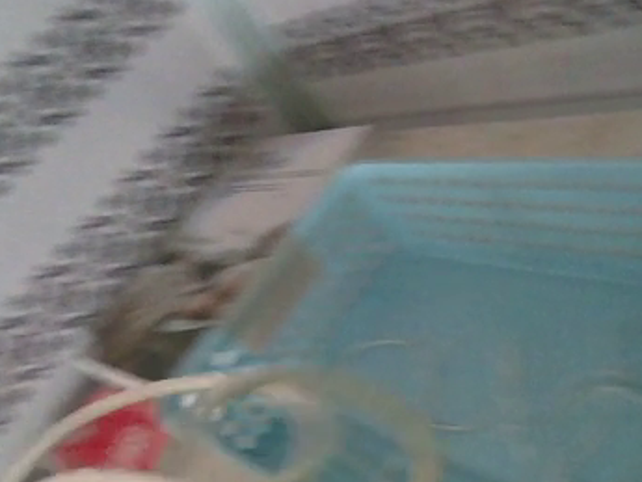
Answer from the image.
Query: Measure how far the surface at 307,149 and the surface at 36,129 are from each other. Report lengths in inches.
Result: Roughly 9.1 inches
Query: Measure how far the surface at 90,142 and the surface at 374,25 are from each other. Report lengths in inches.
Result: Roughly 10.7 inches
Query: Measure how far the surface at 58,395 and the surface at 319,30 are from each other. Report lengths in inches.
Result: Roughly 16.2 inches
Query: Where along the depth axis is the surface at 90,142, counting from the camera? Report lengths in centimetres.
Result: Roughly 66.9 centimetres
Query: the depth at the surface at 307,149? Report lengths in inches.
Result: Roughly 25.5 inches
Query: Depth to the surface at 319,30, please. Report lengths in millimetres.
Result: Roughly 703 millimetres
